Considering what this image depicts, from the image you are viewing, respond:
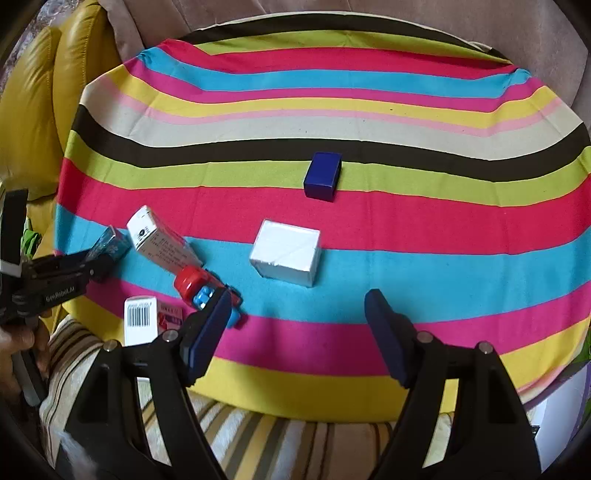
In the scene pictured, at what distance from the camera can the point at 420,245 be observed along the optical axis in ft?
0.621

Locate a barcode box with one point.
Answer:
(139, 319)

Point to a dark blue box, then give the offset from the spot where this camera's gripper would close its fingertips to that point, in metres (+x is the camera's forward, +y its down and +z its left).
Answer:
(322, 176), offset (0.079, -0.087, -0.022)

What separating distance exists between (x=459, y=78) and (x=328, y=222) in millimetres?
454

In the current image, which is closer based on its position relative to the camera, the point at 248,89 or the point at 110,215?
the point at 110,215

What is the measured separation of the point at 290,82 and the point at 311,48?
0.111 metres

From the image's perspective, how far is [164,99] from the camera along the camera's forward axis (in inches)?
13.03

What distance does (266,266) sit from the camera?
159mm

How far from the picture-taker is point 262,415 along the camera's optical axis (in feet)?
0.429

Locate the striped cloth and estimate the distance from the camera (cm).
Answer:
(406, 229), 19.9 cm

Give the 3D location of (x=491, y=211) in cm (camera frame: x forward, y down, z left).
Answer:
(19.8, -2.4, -23.0)

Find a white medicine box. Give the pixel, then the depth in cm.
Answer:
(163, 240), 14.4 cm

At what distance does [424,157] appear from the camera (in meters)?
0.245

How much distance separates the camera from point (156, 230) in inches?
5.32

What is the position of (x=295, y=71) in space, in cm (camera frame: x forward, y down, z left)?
(38.3, -32.6, 0.6)

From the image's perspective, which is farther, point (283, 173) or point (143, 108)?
point (143, 108)

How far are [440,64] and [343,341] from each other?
1.773 ft

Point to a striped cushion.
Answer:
[277,443]

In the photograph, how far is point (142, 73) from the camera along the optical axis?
29.2 centimetres

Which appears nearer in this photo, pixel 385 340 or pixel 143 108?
pixel 385 340

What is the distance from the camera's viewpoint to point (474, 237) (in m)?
0.185

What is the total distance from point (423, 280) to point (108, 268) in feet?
1.092
